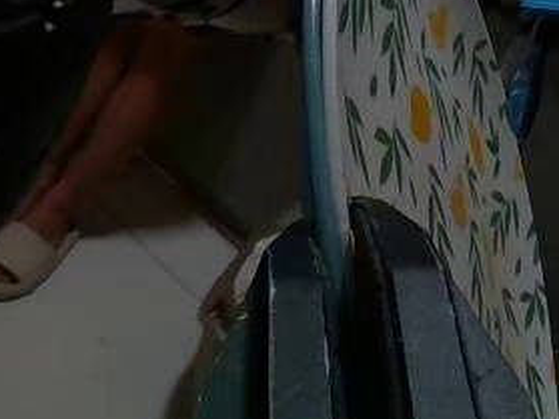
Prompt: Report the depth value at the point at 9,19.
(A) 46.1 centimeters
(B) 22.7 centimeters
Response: (B) 22.7 centimeters

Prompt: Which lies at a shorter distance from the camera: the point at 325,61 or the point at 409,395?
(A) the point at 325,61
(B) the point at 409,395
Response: (B) the point at 409,395

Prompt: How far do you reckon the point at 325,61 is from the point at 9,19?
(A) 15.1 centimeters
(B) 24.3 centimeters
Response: (A) 15.1 centimeters

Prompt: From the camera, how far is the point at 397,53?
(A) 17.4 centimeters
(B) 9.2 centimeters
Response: (A) 17.4 centimeters

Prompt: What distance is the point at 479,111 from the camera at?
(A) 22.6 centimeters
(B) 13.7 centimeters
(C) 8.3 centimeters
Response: (A) 22.6 centimeters

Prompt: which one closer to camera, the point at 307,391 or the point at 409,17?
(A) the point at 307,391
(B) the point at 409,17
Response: (A) the point at 307,391

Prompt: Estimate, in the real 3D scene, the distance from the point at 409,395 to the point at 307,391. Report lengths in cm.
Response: 0.9 centimeters

